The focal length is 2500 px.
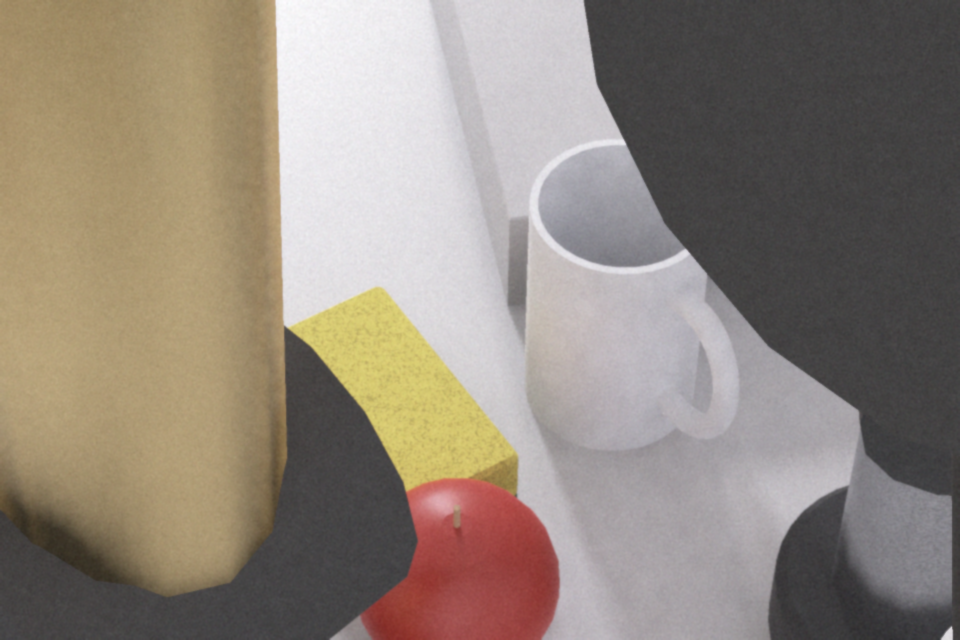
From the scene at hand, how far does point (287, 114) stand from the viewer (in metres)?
1.111

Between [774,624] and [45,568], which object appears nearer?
[45,568]

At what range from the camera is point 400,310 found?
39.25 inches

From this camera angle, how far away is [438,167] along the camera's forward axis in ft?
3.578

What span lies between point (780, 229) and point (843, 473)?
63.3 cm

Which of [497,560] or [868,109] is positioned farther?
[497,560]

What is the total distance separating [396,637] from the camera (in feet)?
2.894

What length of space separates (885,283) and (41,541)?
377 millimetres

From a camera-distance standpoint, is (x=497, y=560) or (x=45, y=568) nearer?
(x=45, y=568)

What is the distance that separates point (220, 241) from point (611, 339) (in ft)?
1.203

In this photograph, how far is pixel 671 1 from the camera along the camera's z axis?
1.154 feet

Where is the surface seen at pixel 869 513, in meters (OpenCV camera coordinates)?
(0.133, 0.066, 0.853)

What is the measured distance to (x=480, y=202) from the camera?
1.077 meters

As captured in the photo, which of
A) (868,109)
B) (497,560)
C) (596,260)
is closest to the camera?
(868,109)

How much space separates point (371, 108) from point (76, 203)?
560 millimetres

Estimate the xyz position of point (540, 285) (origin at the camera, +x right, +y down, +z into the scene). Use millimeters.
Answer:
(23, -13, 942)

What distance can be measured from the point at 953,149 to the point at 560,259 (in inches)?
23.37

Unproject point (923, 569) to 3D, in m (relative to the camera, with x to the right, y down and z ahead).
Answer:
(0.152, 0.085, 0.856)

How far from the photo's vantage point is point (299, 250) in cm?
105.8

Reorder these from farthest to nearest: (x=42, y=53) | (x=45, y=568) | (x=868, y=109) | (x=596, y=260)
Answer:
(x=596, y=260)
(x=45, y=568)
(x=42, y=53)
(x=868, y=109)

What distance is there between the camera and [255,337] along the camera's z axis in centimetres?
63.3

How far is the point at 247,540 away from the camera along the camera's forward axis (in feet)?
2.286

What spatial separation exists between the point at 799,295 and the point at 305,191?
2.378 ft
